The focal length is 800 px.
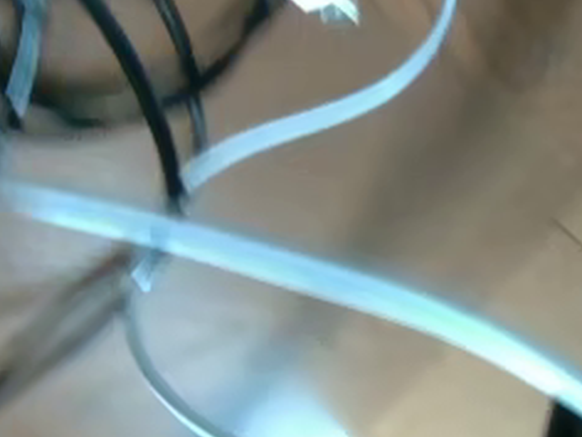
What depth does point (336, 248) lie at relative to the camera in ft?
1.565

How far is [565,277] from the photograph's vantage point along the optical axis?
3.155 feet

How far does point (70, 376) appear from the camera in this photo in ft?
1.171

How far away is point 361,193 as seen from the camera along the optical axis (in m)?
0.446

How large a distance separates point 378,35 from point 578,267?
710 millimetres

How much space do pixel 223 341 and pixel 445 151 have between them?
0.178 meters

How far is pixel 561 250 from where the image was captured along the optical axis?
96.9cm

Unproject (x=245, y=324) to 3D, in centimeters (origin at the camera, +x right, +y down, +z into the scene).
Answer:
(-2.4, 6.0, 45.9)

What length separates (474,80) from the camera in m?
0.447

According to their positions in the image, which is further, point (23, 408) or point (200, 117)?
point (23, 408)

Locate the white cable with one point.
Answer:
(331, 287)

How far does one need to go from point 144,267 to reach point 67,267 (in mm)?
42

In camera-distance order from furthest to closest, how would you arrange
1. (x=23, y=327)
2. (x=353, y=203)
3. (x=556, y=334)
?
(x=556, y=334), (x=353, y=203), (x=23, y=327)

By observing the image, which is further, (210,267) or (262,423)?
(262,423)

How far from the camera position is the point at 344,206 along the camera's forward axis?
0.443 m

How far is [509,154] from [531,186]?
0.471 feet

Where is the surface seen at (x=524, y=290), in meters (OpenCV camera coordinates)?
(0.296, 0.090, 0.984)

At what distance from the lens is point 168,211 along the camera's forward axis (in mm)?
319
